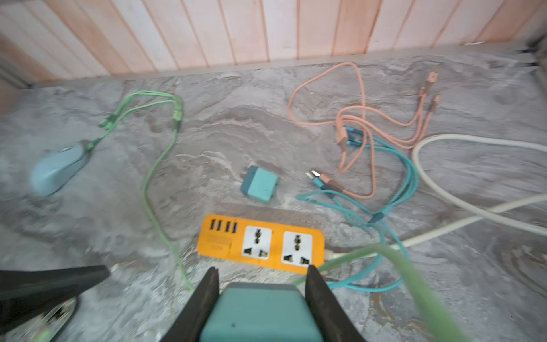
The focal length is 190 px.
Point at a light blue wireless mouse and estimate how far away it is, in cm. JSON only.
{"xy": [59, 165], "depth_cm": 35.3}
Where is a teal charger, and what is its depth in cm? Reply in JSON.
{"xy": [261, 181], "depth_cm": 27.9}
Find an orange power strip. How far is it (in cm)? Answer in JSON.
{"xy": [283, 247], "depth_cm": 23.5}
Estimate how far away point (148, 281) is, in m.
0.276
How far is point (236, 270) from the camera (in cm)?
26.4
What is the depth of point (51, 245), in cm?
32.4
